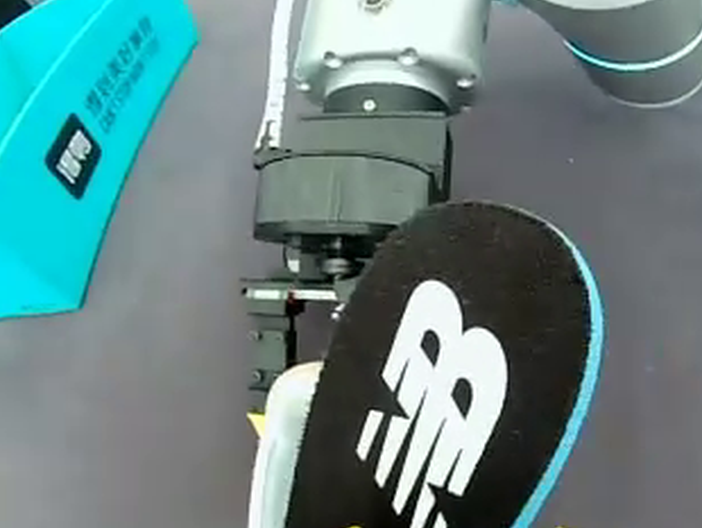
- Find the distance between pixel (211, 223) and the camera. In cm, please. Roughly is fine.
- 37 cm.
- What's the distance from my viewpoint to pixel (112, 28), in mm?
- The camera is 373 mm from pixel (112, 28).
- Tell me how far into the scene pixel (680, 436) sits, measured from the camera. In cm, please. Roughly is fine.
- I'd say 22 cm.
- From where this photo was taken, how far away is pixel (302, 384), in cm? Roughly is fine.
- Around 17 cm.
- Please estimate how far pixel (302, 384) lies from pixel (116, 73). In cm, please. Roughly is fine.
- Around 38 cm, point to point.
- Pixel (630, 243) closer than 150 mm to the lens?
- No.
